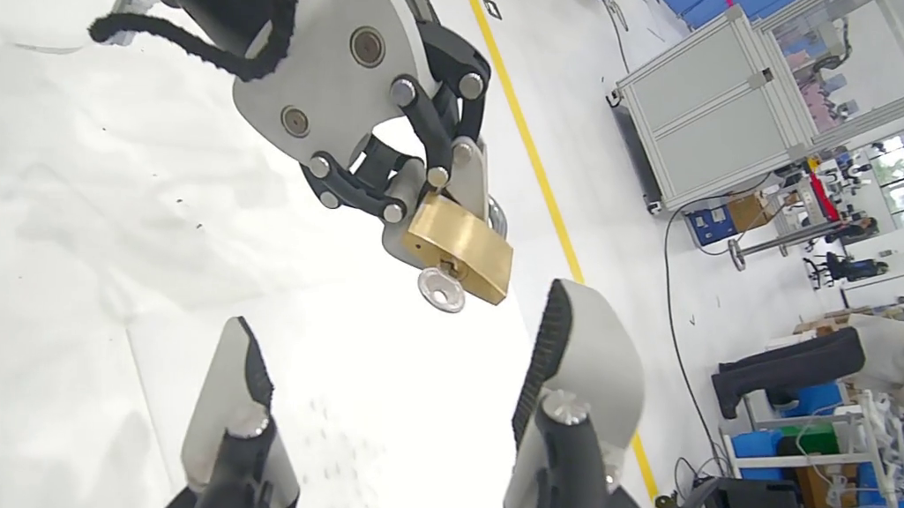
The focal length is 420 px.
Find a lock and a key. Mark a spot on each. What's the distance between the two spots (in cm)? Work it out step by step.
Lock: pixel (460, 246), depth ≈ 15.7 cm
Key: pixel (442, 287), depth ≈ 15.5 cm
Offset across the image ≈ 1.7 cm
Depth offset = 15.7 - 15.5 = 0.2 cm
Straight-line distance = √(offset across the image² + depth offset²) = √(1.7² + 0.2²) = 1.7 cm
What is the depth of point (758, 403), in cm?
308.5
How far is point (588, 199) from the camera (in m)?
2.375
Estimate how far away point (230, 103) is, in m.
0.364
